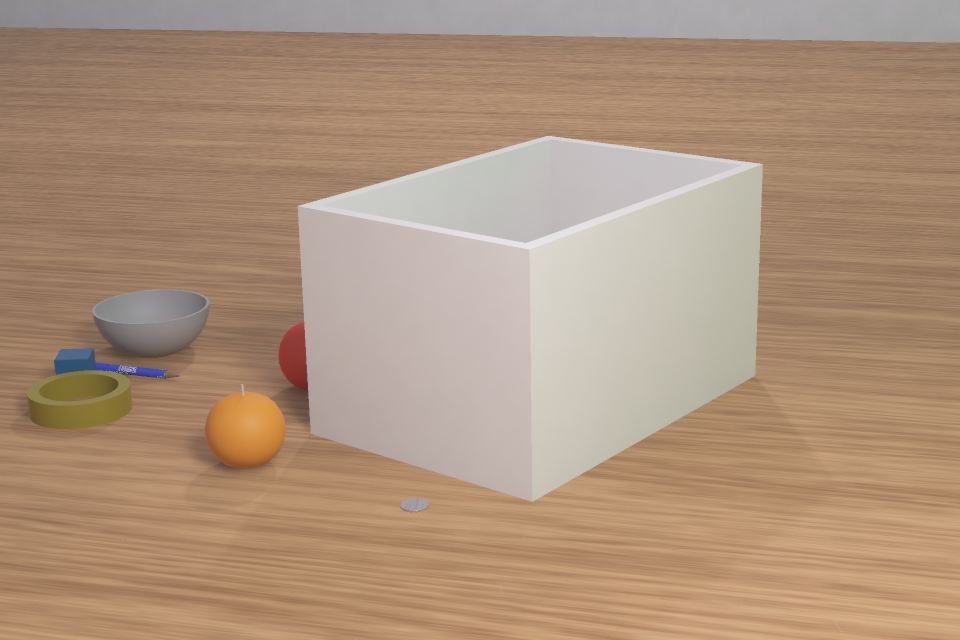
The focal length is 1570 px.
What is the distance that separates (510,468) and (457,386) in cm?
8.3

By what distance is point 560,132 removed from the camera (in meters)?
2.831

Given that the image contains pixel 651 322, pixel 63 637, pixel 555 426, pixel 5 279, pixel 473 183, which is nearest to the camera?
pixel 63 637

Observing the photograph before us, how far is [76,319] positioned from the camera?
182.9cm

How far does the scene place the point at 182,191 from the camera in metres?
2.445

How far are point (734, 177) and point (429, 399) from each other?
0.375 metres

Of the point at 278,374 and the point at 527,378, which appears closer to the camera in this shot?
the point at 527,378

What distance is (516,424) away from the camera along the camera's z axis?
1310mm

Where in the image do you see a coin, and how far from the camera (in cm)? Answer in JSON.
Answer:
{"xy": [414, 505], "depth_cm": 131.4}

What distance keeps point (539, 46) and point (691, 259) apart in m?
2.489

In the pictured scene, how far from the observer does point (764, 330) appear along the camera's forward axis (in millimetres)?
1740

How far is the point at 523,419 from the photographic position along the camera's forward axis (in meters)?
1.304

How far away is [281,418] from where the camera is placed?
54.84 inches

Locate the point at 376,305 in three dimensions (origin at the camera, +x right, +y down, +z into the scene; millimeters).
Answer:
(-91, -13, 1378)

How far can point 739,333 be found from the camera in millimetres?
1559

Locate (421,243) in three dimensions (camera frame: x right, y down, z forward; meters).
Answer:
(-0.049, -0.065, 1.325)

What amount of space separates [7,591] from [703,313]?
68.1cm

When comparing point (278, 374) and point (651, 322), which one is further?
point (278, 374)
